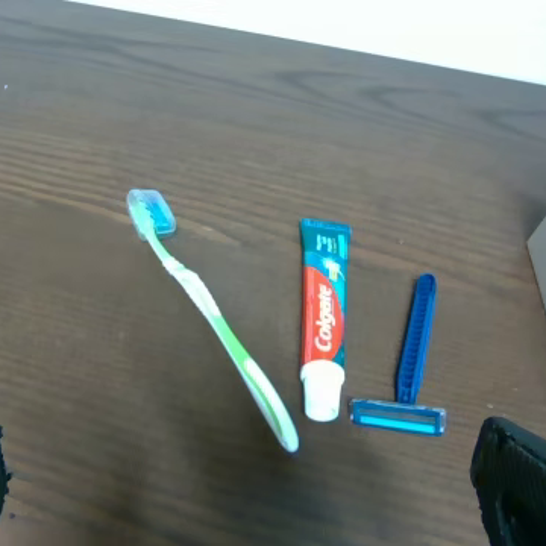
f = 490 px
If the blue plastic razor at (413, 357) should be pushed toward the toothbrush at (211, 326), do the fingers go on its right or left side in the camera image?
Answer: right
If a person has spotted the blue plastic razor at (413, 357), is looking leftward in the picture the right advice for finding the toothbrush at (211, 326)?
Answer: yes
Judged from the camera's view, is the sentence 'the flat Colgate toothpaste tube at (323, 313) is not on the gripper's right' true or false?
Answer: false
